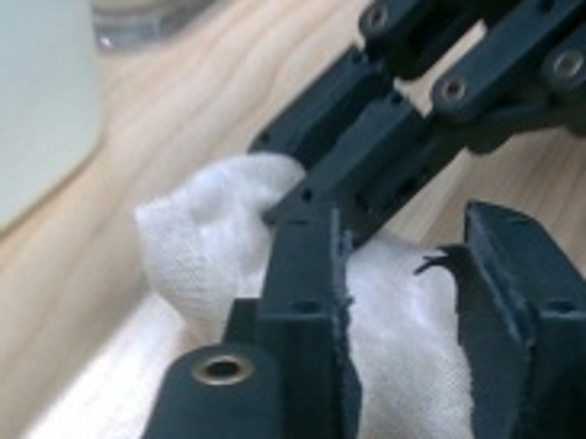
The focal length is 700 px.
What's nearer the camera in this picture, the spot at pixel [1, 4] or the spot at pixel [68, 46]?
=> spot at pixel [1, 4]
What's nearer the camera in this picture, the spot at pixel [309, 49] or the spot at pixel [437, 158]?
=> spot at pixel [437, 158]
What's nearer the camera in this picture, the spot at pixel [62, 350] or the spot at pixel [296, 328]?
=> spot at pixel [296, 328]
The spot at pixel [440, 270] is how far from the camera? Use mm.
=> 138
